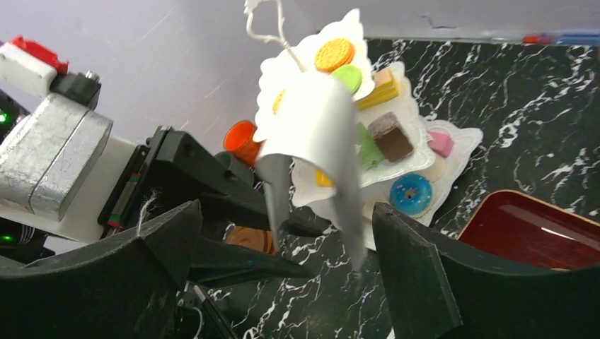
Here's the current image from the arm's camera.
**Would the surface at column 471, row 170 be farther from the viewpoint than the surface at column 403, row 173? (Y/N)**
Y.

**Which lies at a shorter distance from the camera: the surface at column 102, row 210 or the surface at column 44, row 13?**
It's the surface at column 102, row 210.

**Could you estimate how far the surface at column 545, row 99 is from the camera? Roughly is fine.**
It's roughly 46 cm from the lens.

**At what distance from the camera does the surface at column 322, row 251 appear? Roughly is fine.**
I'd say 54 cm.

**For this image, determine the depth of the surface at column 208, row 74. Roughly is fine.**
The surface at column 208, row 74 sits about 77 cm away.

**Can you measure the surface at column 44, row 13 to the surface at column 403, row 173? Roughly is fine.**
Somewhere around 68 cm.

